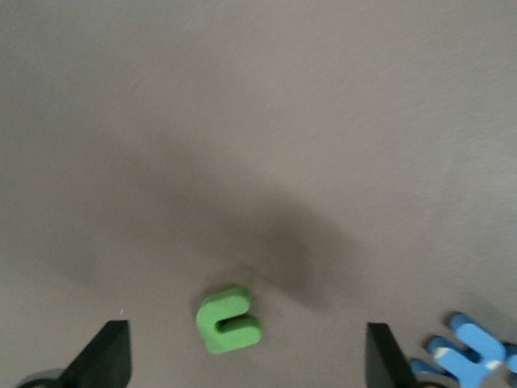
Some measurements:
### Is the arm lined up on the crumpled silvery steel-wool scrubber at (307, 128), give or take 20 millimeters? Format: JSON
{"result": null}

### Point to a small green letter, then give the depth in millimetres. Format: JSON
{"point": [229, 319], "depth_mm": 187}

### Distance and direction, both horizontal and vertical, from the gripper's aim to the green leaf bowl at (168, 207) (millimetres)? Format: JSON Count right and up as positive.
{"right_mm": null, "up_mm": null}

